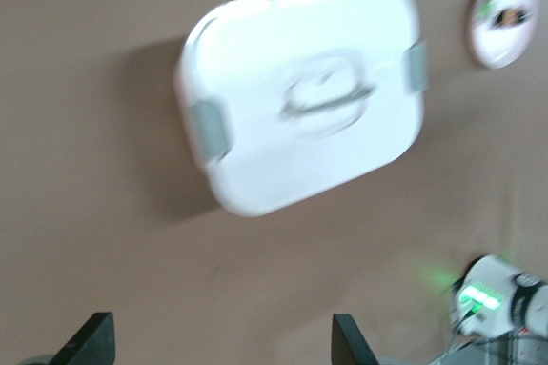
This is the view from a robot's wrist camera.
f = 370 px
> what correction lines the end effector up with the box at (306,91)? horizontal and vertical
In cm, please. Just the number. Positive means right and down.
(8.3, -16.2)
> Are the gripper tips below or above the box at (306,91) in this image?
below
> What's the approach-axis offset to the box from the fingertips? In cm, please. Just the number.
29.7
